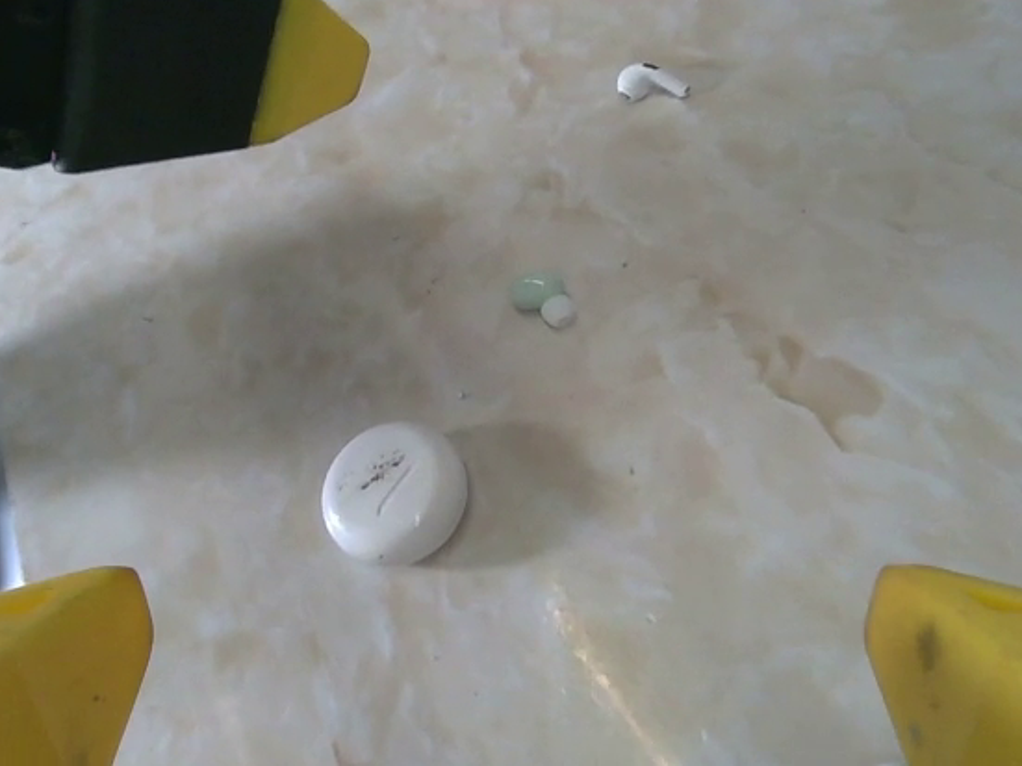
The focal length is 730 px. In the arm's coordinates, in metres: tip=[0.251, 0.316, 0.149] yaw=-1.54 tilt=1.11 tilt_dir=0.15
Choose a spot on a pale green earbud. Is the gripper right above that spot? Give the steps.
Pale green earbud: pixel (540, 299)
Where the gripper would land: (620, 749)
Error right in the picture ≈ -0.014 m
Error up in the picture ≈ 0.154 m
Picture right, in the arm's axes = (cos(yaw), sin(yaw)) = (cos(-1.54), sin(-1.54)) = (0.031, -1.000)
Picture up, in the arm's axes = (-sin(yaw), cos(yaw)) = (1.000, 0.031)
Move = error right × picture right + error up × picture up = -0.014 × (0.031, -1.000) + 0.154 × (1.000, 0.031) = (0.154, 0.019) m
New position = tip + move = (0.251, 0.316) + (0.154, 0.019) = (0.405, 0.335) m
Distance to move = √(0.154² + 0.019²) = 0.155 m
Lined up (within 0.02 m)? 0.155 ≥ 0.02, so no
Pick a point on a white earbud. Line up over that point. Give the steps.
White earbud: pixel (655, 82)
Where the gripper would land: (620, 749)
Error right in the picture ≈ 0.045 m
Error up in the picture ≈ 0.272 m
Picture right, in the arm's axes = (cos(yaw), sin(yaw)) = (cos(-1.54), sin(-1.54)) = (0.031, -1.000)
Picture up, in the arm's axes = (-sin(yaw), cos(yaw)) = (1.000, 0.031)
Move = error right × picture right + error up × picture up = 0.045 × (0.031, -1.000) + 0.272 × (1.000, 0.031) = (0.273, -0.037) m
New position = tip + move = (0.251, 0.316) + (0.273, -0.037) = (0.524, 0.279) m
Distance to move = √(0.273² + (-0.037)²) = 0.275 m
Already lined up (within 0.02 m)? 0.275 ≥ 0.02, so no
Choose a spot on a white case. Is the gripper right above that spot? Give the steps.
White case: pixel (394, 494)
Where the gripper would land: (620, 749)
Error right in the picture ≈ -0.064 m
Error up in the picture ≈ 0.072 m
Picture right, in the arm's axes = (cos(yaw), sin(yaw)) = (cos(-1.54), sin(-1.54)) = (0.031, -1.000)
Picture up, in the arm's axes = (-sin(yaw), cos(yaw)) = (1.000, 0.031)
Move = error right × picture right + error up × picture up = -0.064 × (0.031, -1.000) + 0.072 × (1.000, 0.031) = (0.070, 0.066) m
New position = tip + move = (0.251, 0.316) + (0.070, 0.066) = (0.321, 0.382) m
Distance to move = √(0.070² + 0.066²) = 0.096 m
Lined up (within 0.02 m)? 0.096 ≥ 0.02, so no
